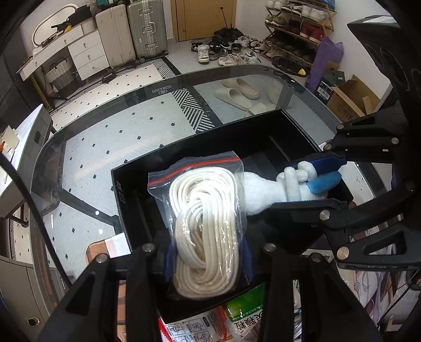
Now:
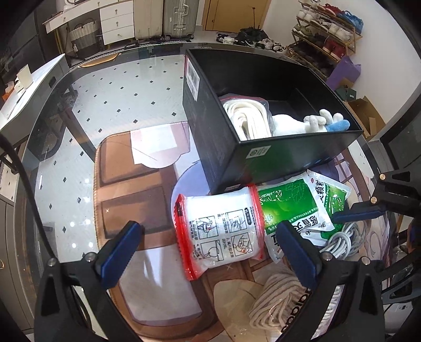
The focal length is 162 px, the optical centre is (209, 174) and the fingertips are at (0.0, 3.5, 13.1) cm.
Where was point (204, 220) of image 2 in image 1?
[173, 326]
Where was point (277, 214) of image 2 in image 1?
[240, 306]
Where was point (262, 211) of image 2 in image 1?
[225, 307]
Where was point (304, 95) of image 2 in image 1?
[279, 146]
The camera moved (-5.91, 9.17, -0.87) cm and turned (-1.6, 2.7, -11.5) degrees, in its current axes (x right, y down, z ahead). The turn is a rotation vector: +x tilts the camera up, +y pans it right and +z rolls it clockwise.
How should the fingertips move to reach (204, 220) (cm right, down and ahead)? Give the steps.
Same point in image 1: (173, 326)
Lens distortion: too large to triangulate
Estimated depth: about 10.3 cm
Right of the camera = (x - centre x) * depth / focal length = (204 - 209) * 10.3 / 162 = -0.3 cm
Down from the camera = (y - centre y) * depth / focal length = (220 - 174) * 10.3 / 162 = 2.9 cm
Offset = (right, down, depth) - fingertips = (-0.3, 2.9, 10.3) - (0.0, 3.5, 13.1) = (-0.3, -0.6, -2.8) cm
If I closed now, would that point be between the fingertips? maybe
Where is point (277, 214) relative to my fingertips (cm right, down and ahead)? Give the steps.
Same point in image 1: (240, 306)
Lens distortion: too large to triangulate
Estimated depth: about 12.7 cm
Right of the camera: about 5.8 cm
Down from the camera: about 3.4 cm
Offset = (right, down, depth) - fingertips = (5.8, 3.4, 12.7) - (0.0, 3.5, 13.1) = (5.8, -0.1, -0.4) cm
If I closed now, would that point be between the fingertips? no
